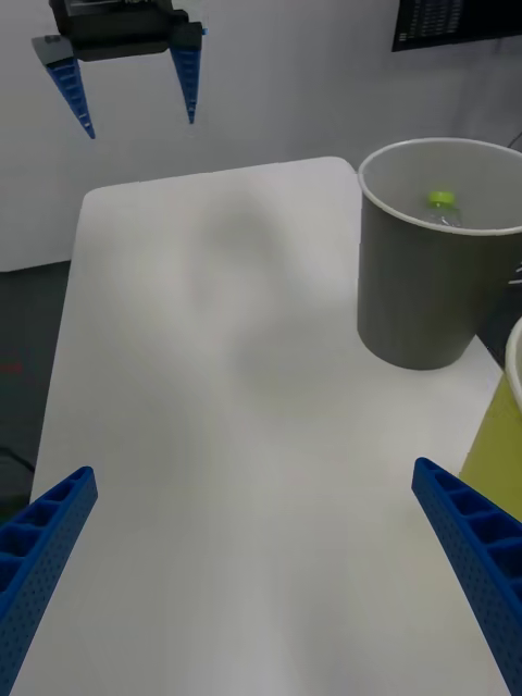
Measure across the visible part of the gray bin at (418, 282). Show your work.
Actual size ≈ 28.8 cm
Edges: (438, 368), (440, 138)
Size in the image = √((440 - 438)² + (368 - 138)²) = 230 px
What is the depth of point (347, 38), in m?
1.560
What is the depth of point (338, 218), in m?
0.835
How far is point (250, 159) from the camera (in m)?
1.832
